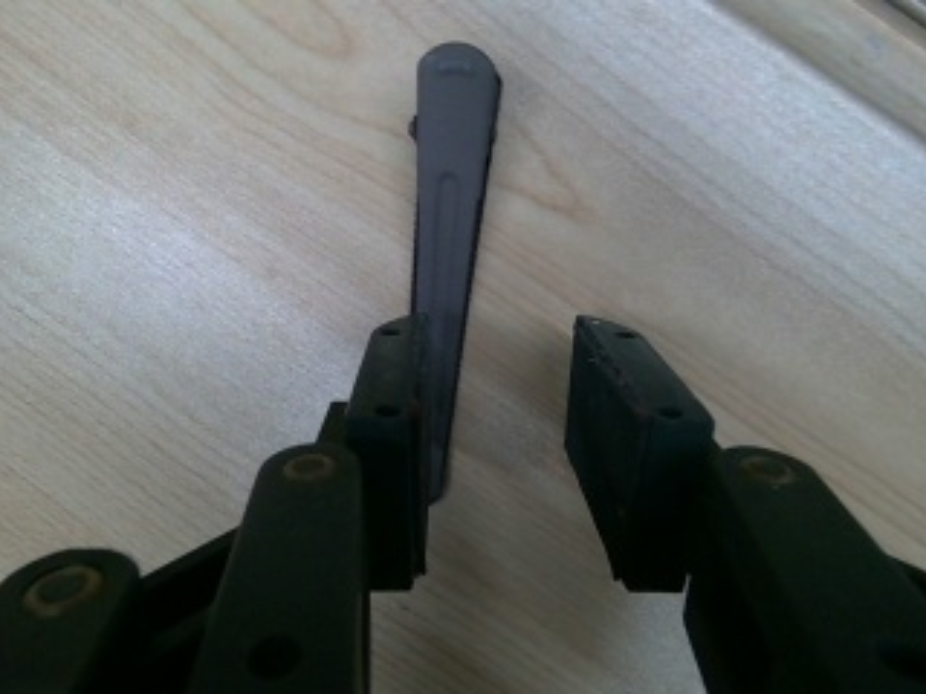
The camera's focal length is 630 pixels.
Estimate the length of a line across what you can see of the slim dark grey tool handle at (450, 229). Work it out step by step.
Real size ≈ 7.7 cm
Edges: (436, 499), (460, 45)
Size in pixels = √((460 - 436)² + (499 - 45)²) = 455 px
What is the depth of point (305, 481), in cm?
6.7
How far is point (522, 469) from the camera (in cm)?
11.7
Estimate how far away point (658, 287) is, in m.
0.110
